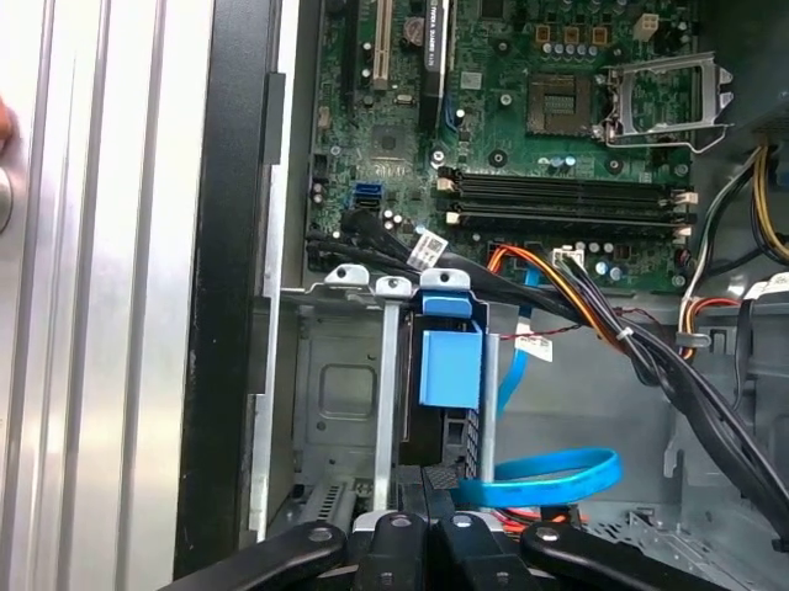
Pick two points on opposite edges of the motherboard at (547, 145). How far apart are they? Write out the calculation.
Actual size ≈ 23.6 cm
Opposite edges: (315, 144), (685, 146)
Apparent size = √((685 - 315)² + (146 - 144)²) = 370 px
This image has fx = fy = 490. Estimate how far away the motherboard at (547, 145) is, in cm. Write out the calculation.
Depth = focal length × actual size / apparent size = 490 × 23.6 / 370 = 31.3 cm
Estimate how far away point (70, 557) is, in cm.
32.5
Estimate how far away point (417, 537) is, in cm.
10.8
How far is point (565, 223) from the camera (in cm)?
28.4
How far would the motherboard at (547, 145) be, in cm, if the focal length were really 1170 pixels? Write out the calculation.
Depth = focal length × actual size / apparent size = 1170 × 23.6 / 370 = 74.6 cm
